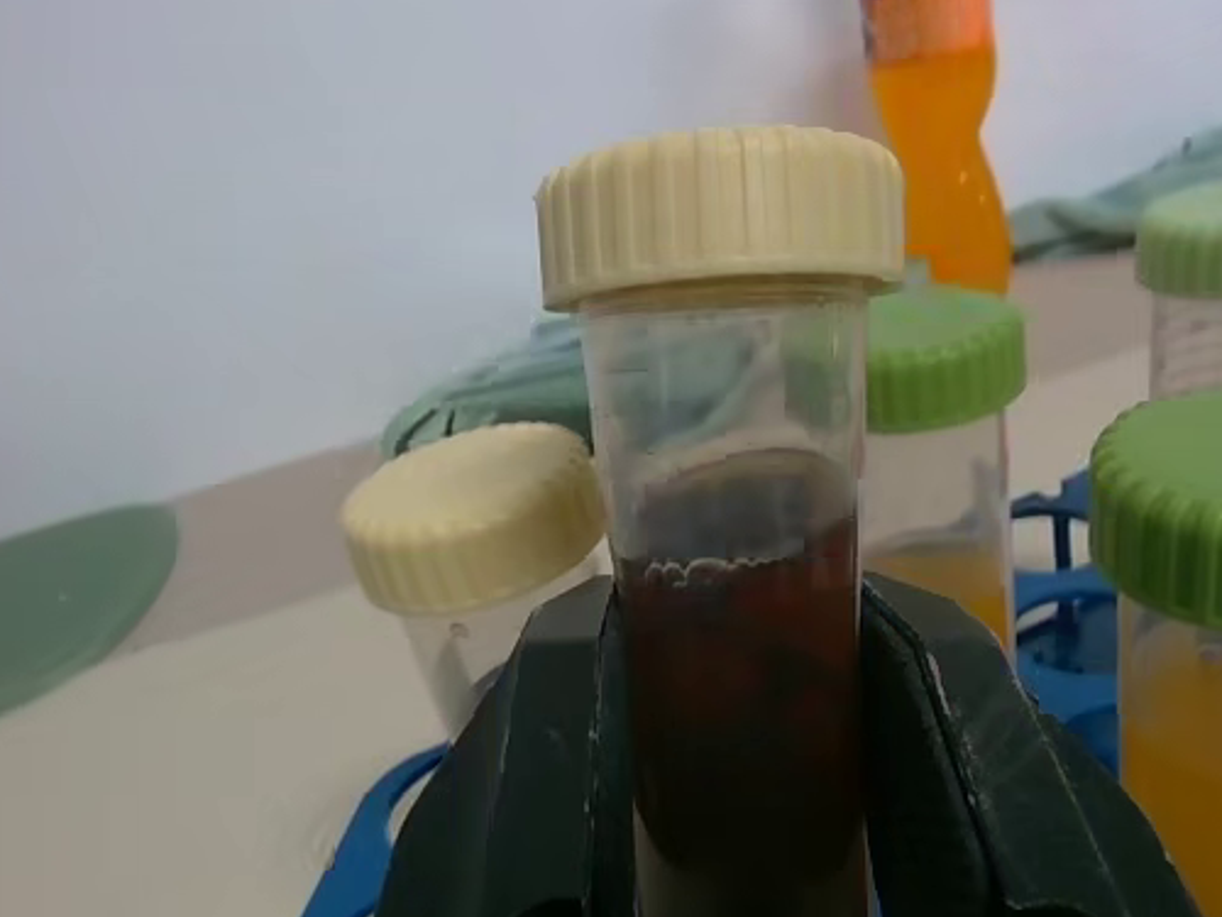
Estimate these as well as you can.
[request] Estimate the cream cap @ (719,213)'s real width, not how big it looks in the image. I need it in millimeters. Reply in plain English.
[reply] The real-world width of the cream cap @ (719,213) is close to 11 mm.
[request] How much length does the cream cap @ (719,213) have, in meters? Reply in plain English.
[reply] In the real world, the longest dimension of the cream cap @ (719,213) is about 0.030 m.
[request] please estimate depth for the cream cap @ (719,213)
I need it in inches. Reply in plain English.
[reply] The cream cap @ (719,213) has a depth from the camera of 2.8 in.
